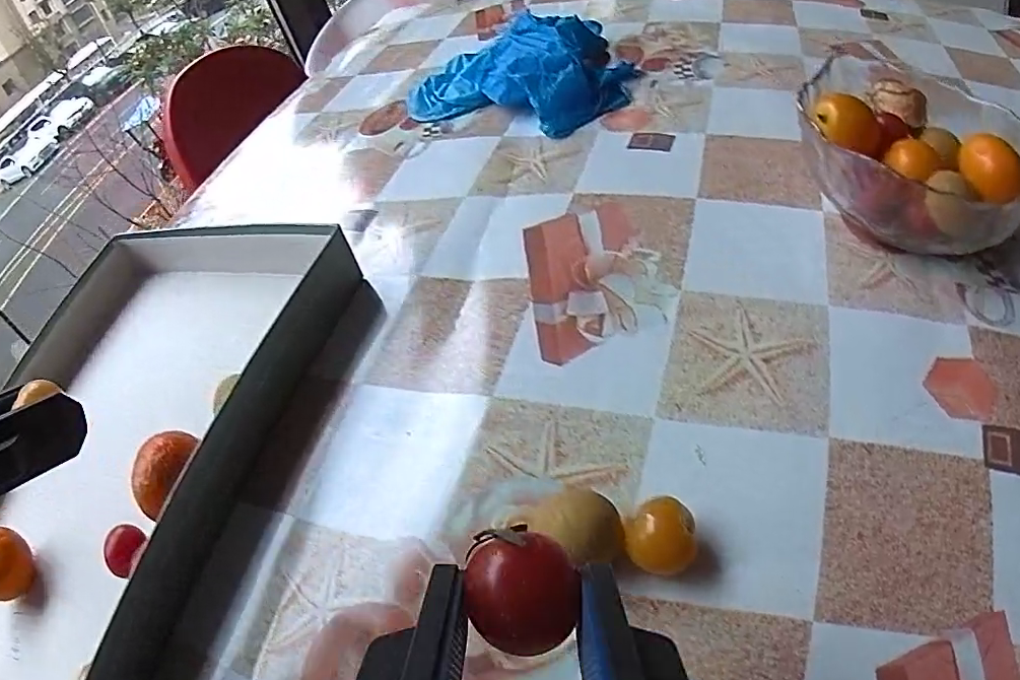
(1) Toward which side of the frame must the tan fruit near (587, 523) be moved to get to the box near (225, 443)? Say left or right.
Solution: left
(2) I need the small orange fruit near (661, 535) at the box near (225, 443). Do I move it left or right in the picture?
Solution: left
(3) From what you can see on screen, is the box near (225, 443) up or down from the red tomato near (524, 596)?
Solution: up
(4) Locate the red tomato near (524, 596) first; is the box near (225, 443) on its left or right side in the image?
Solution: left
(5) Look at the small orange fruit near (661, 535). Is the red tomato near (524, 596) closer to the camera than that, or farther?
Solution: closer
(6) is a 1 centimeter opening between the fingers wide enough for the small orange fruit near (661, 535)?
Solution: No
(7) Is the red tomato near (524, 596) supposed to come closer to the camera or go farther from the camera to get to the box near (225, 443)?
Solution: farther
